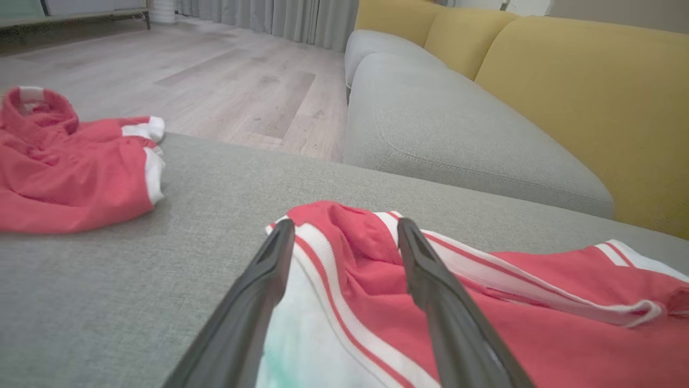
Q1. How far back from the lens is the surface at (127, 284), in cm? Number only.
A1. 14

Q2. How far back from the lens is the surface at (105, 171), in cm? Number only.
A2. 16

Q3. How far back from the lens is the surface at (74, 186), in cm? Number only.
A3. 16

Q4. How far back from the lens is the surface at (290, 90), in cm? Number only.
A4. 163

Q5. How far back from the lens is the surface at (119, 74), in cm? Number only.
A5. 129

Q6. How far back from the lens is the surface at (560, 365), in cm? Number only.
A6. 12

